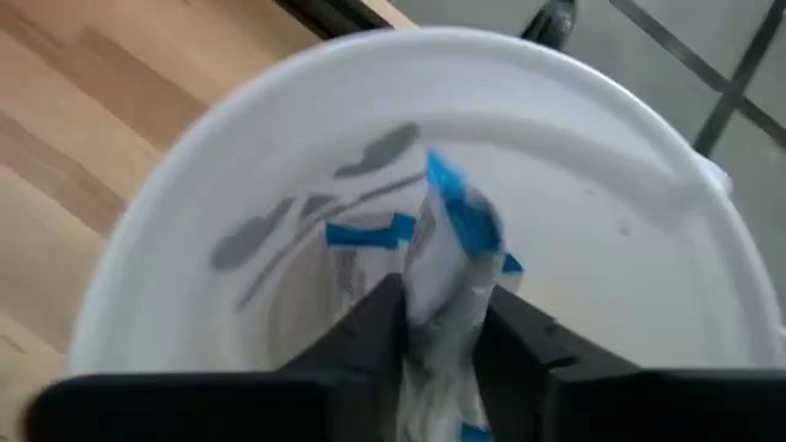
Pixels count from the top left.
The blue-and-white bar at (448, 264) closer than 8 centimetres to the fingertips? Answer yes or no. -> yes
